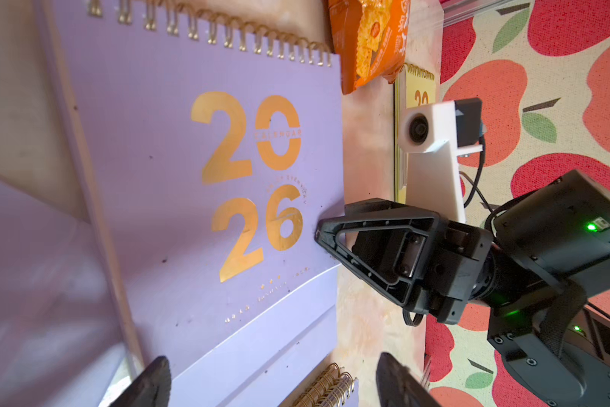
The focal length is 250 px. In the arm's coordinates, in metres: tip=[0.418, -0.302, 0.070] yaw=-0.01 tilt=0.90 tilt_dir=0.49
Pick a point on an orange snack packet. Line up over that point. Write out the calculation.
Orange snack packet: at (369, 24)
Going straight down, the gripper lands at: (198, 324)
Gap right in the image ≈ 0.113 m
Gap up in the image ≈ 0.168 m
Image right, in the arm's axes = (cos(yaw), sin(yaw)) = (cos(-0.01), sin(-0.01)) = (1.000, -0.010)
Image up, in the arm's axes = (-sin(yaw), cos(yaw)) = (0.010, 1.000)
Move = gap right × image right + gap up × image up = 0.113 × (1.000, -0.010) + 0.168 × (0.010, 1.000) = (0.115, 0.167) m
New position = tip + move = (0.418, -0.302) + (0.115, 0.167) = (0.533, -0.135) m
Length of the move = √(0.115² + 0.167²) = 0.203 m
Lined up to begin with (within 0.02 m)? 0.203 ≥ 0.02, so no
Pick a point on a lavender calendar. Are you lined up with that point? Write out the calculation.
Lavender calendar: at (199, 106)
Going straight down, the gripper lands at: (198, 324)
Gap right in the image ≈ -0.004 m
Gap up in the image ≈ 0.096 m
Image right, in the arm's axes = (cos(yaw), sin(yaw)) = (cos(-0.01), sin(-0.01)) = (1.000, -0.010)
Image up, in the arm's axes = (-sin(yaw), cos(yaw)) = (0.010, 1.000)
Move = gap right × image right + gap up × image up = -0.004 × (1.000, -0.010) + 0.096 × (0.010, 1.000) = (-0.003, 0.096) m
New position = tip + move = (0.418, -0.302) + (-0.003, 0.096) = (0.415, -0.206) m
Length of the move = √((-0.003)² + 0.096²) = 0.096 m
Lined up (within 0.02 m)? 0.096 ≥ 0.02, so no
